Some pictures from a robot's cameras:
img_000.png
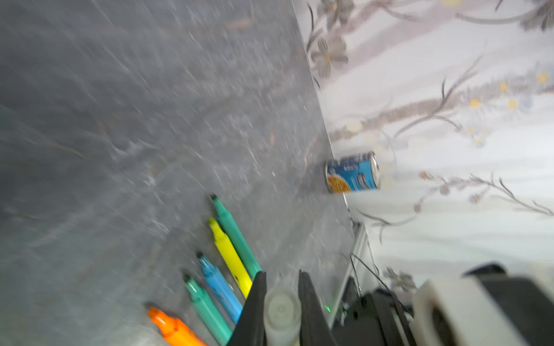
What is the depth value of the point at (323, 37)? ~55.1 centimeters
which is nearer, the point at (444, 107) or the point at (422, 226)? The point at (444, 107)
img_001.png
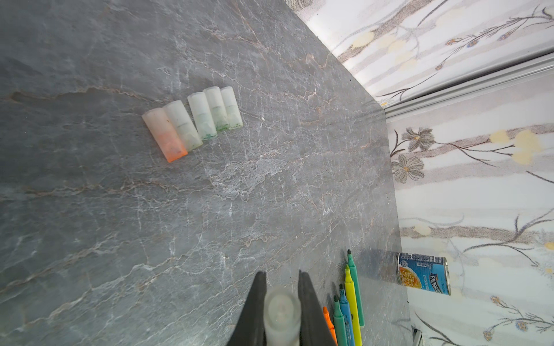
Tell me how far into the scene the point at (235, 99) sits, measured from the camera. ~20.8 centimeters
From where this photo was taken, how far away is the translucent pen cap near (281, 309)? ~6.9 centimeters
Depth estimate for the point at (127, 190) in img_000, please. ~16.1 centimeters
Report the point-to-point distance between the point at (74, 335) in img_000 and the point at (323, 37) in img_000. ~67.2 centimeters
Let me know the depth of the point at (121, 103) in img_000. ~16.7 centimeters
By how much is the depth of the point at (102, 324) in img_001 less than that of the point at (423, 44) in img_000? 33.6 centimeters
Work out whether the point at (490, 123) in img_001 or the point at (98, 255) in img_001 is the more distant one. The point at (490, 123) in img_001
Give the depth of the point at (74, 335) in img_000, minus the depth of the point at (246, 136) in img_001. -8.4 centimeters
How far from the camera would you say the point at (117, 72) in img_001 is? ~13.4 centimeters
